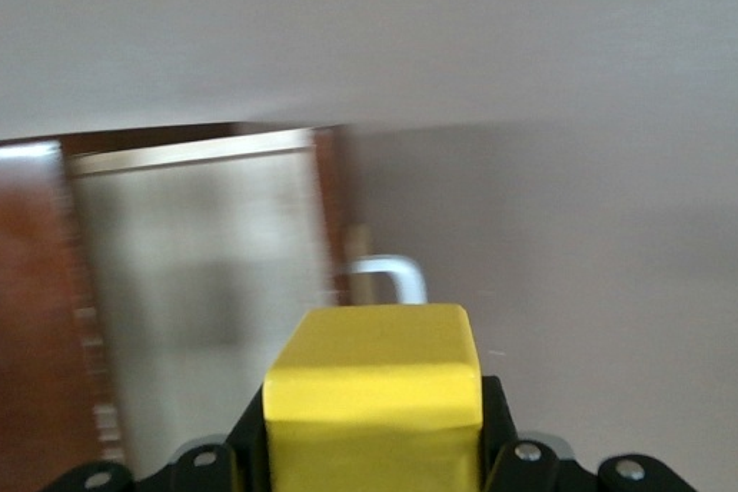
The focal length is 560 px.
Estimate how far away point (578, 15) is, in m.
0.43
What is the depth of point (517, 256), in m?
0.47
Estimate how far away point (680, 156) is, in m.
0.43
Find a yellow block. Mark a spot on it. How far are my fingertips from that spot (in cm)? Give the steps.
Where the fingertips would meet: at (381, 402), depth: about 16.4 cm
Yellow block: at (374, 421), depth: about 13.4 cm
Forward = object depth - fingertip depth = 13.4 - 16.4 = -3.0 cm
Right of the fingertips: about 0.0 cm
Down from the fingertips: about -0.6 cm
Total distance = sqrt(forward^2 + right^2 + down^2) = sqrt((-3.0)^2 + 0.0^2 + (-0.6)^2) = 3.1 cm
